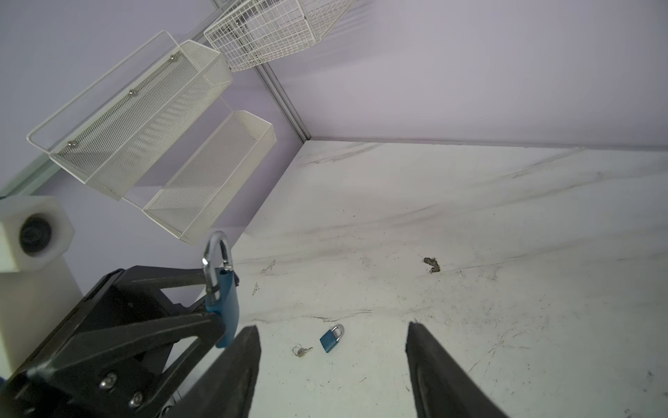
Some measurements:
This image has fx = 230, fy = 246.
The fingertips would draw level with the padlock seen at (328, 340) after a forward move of twenty centimetres.
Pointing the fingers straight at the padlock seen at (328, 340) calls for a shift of zero centimetres to the right and thirty centimetres down.
